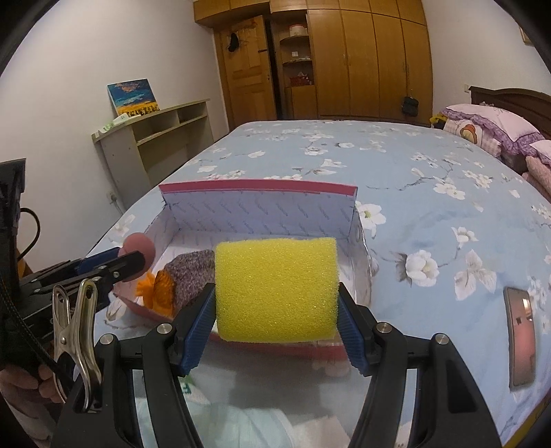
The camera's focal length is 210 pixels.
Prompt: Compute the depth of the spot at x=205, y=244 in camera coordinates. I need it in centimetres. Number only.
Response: 30.2

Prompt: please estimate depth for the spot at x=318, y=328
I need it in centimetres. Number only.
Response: 9.7

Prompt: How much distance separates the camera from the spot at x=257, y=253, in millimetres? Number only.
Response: 110

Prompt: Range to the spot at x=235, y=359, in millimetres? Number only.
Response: 179

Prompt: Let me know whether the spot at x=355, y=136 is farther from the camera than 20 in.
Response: yes

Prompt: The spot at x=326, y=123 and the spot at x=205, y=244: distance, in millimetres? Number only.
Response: 1057

